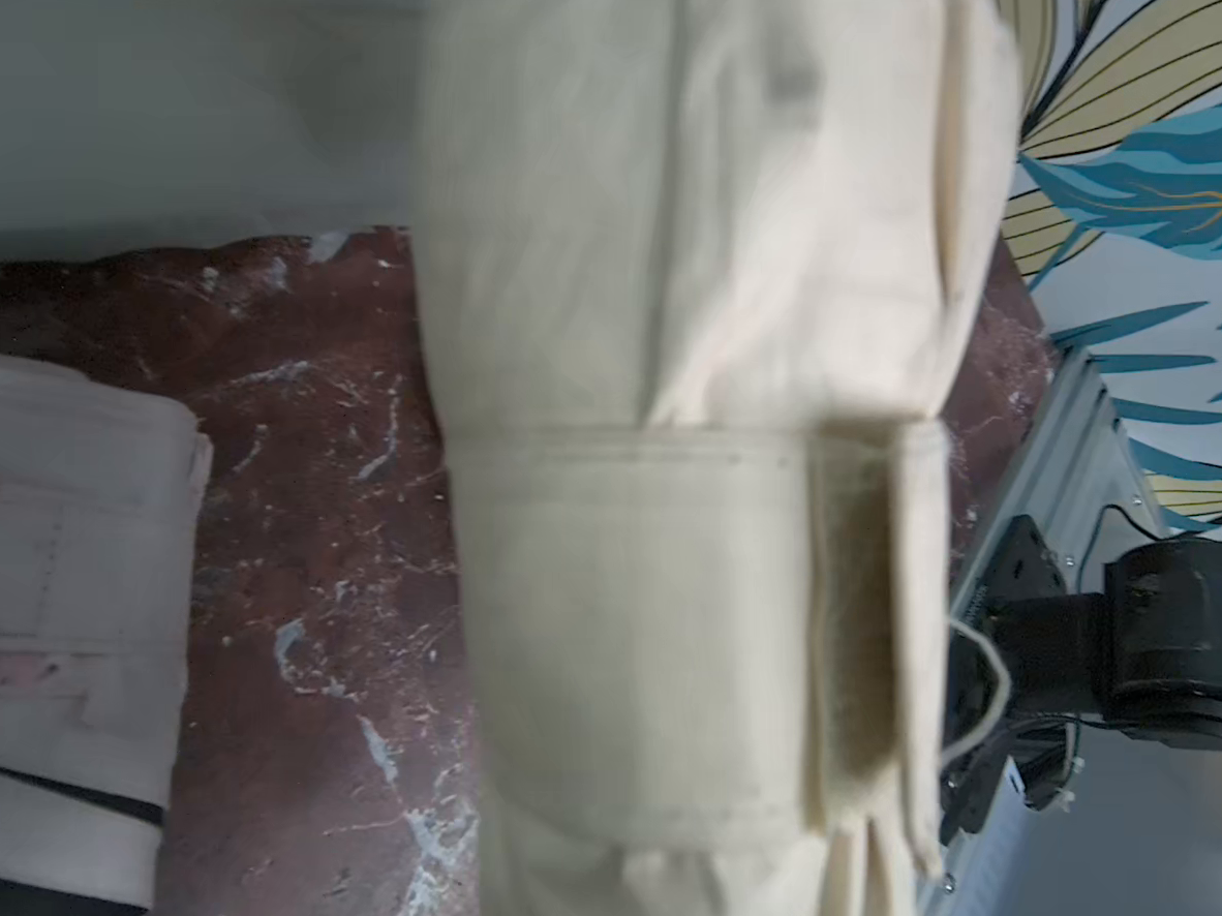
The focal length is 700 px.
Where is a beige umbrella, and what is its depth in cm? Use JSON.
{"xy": [718, 119], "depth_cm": 5.0}
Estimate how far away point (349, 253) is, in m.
0.23
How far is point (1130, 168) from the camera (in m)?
0.52
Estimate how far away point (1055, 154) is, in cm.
54.4
